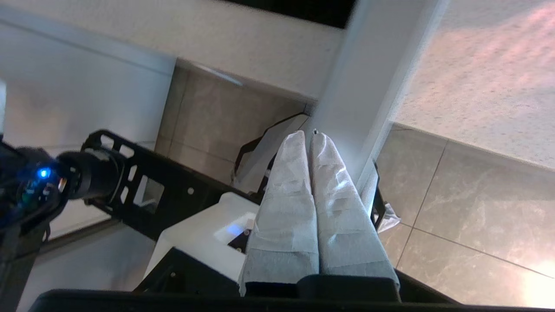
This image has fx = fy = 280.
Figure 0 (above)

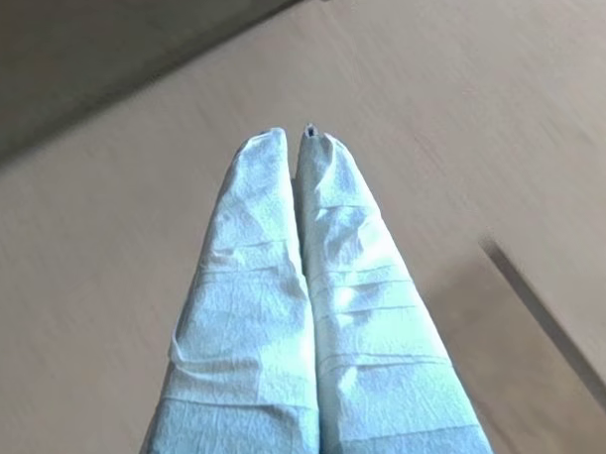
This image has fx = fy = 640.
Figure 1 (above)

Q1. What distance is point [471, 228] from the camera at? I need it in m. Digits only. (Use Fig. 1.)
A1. 0.392

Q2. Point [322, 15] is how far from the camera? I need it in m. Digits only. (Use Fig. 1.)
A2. 0.374

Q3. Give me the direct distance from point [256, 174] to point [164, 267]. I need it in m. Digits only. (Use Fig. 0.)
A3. 0.822

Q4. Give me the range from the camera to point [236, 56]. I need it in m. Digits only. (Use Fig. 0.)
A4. 0.412

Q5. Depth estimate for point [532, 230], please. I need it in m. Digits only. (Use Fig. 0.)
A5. 1.047

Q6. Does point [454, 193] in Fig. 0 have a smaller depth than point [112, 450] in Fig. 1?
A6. no

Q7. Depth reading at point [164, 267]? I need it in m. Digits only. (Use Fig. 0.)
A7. 0.261

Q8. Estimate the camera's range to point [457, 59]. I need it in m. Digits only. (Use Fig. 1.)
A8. 0.385

